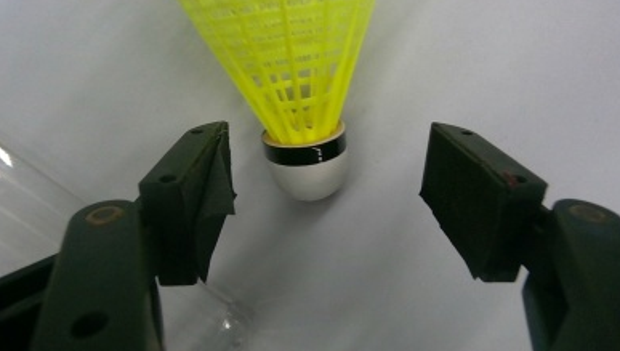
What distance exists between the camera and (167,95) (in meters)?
0.119

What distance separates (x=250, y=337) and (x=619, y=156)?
0.551 ft

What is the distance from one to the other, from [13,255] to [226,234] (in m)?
0.075

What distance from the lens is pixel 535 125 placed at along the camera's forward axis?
13.5 cm

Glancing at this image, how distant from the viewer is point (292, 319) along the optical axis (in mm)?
141

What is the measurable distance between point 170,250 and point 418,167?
0.313 ft

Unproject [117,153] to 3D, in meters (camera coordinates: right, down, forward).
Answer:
(-0.067, -0.008, 0.121)

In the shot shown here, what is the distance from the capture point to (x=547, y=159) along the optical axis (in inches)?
5.46

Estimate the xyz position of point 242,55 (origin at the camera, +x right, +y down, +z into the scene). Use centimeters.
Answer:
(-1.7, -3.0, 8.7)

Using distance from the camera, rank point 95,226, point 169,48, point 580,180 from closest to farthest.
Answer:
point 95,226, point 169,48, point 580,180

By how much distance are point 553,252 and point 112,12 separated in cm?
13.8

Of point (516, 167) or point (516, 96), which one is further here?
point (516, 96)

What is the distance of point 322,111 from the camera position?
99mm

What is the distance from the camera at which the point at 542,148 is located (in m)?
0.137

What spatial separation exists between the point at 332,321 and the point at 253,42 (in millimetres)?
112

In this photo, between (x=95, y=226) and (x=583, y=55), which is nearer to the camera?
(x=95, y=226)

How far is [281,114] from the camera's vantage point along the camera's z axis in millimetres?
97

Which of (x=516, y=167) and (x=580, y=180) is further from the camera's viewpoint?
(x=580, y=180)

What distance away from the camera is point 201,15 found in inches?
3.23

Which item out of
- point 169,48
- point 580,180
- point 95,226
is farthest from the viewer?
point 580,180

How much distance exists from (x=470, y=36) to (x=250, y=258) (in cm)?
11.7

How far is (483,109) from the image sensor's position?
0.132 m

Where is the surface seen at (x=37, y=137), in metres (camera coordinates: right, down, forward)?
(-0.092, -0.013, 0.117)
